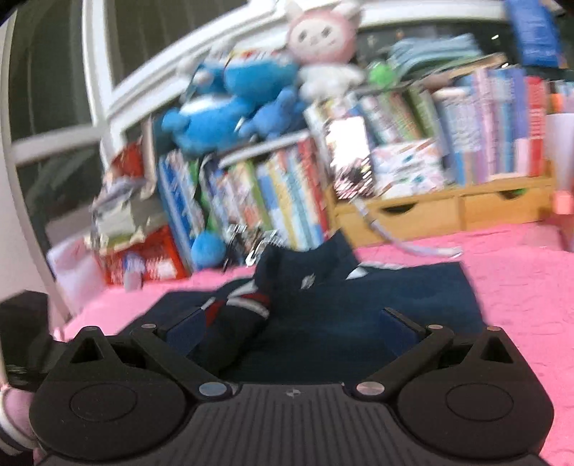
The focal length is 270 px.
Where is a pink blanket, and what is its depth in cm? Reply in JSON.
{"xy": [523, 285], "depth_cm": 25.3}
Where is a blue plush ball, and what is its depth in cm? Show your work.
Position in the image: (208, 250)
Opposite edges: (208, 231), (208, 267)
Size in pixels = 267 − 231 = 36 px
Physical size ≈ 7.4 cm
Distance = focal length × physical size ÷ size in pixels = 270 × 7.4 ÷ 36 = 55.5 cm
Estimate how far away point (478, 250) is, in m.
0.359
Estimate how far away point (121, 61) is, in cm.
63.3
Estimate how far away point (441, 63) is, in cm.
37.6
